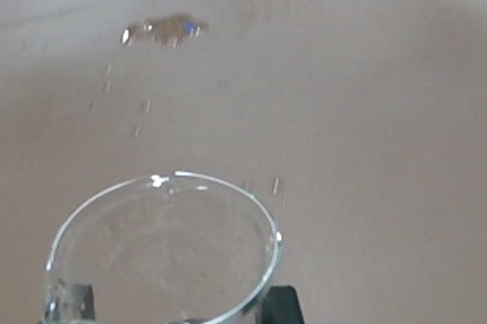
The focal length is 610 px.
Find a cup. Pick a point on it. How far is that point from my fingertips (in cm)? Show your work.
Where the fingertips would meet: at (178, 313), depth ≈ 16.4 cm
Cup: at (165, 302), depth ≈ 17.3 cm
Ahead = object depth − fingertip depth = 17.3 − 16.4 = 0.9 cm
Right of the fingertips ≈ -0.4 cm
Down from the fingertips ≈ 0.0 cm
Distance = √(ahead² + right² + down²) = √(0.9² + (-0.4)² + 0.0²) = 1.0 cm
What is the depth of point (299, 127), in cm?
46.3
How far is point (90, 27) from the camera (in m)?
0.790
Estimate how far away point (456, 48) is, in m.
0.529
